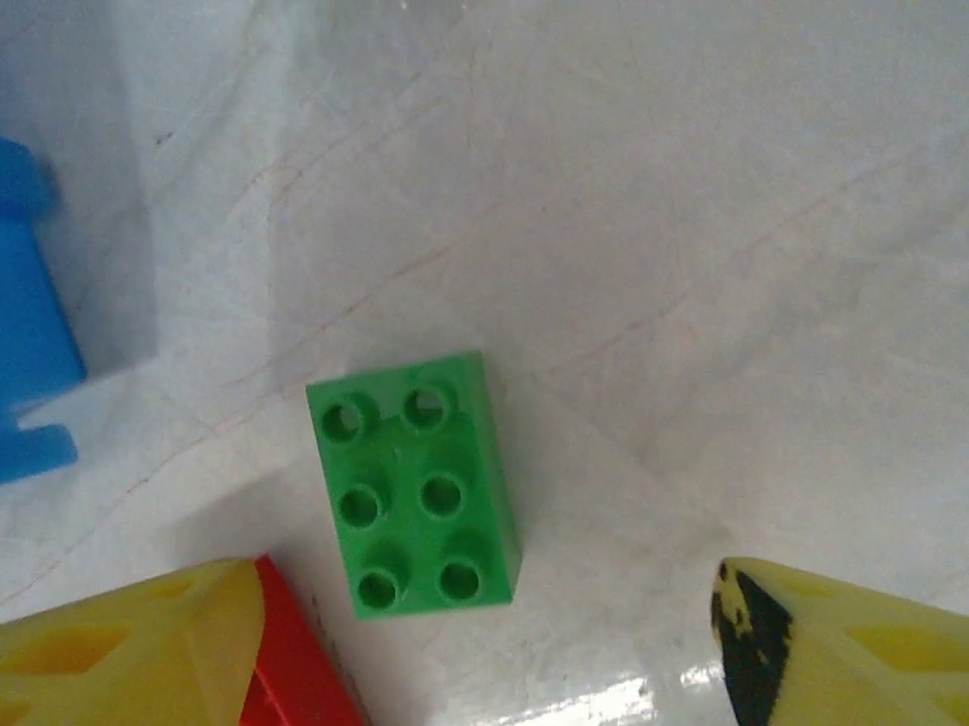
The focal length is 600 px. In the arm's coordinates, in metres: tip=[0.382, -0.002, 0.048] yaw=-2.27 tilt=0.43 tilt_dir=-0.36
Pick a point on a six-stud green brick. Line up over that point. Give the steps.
Six-stud green brick: pixel (414, 486)
Going straight down, the gripper lands at: (499, 551)
Offset right in the picture ≈ -0.016 m
Offset up in the picture ≈ 0.011 m
Picture right, in the arm's axes = (cos(yaw), sin(yaw)) = (cos(-2.27), sin(-2.27)) = (-0.644, -0.765)
Picture up, in the arm's axes = (-sin(yaw), cos(yaw)) = (0.765, -0.644)
Move = offset right × picture right + offset up × picture up = -0.016 × (-0.644, -0.765) + 0.011 × (0.765, -0.644) = (0.019, 0.005) m
Goal = tip + move = (0.382, -0.002) + (0.019, 0.005) = (0.401, 0.003) m
Distance to move = √(0.019² + 0.005²) = 0.01965 m
Lined up to begin with (within 0.02 m)? 0.01965 < 0.02, so yes
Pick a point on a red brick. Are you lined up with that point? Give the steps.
Red brick: pixel (303, 658)
Going straight down, the gripper lands at: (499, 551)
Offset right in the picture ≈ -0.045 m
Offset up in the picture ≈ -0.032 m
Picture right, in the arm's axes = (cos(yaw), sin(yaw)) = (cos(-2.27), sin(-2.27)) = (-0.644, -0.765)
Picture up, in the arm's axes = (-sin(yaw), cos(yaw)) = (0.765, -0.644)
Move = offset right × picture right + offset up × picture up = -0.045 × (-0.644, -0.765) + (-0.032) × (0.765, -0.644) = (0.004, 0.055) m
Goal = tip + move = (0.382, -0.002) + (0.004, 0.055) = (0.386, 0.053) m
Distance to move = √(0.004² + 0.055²) = 0.055 m
Lined up (within 0.02 m)? 0.055 ≥ 0.02, so no
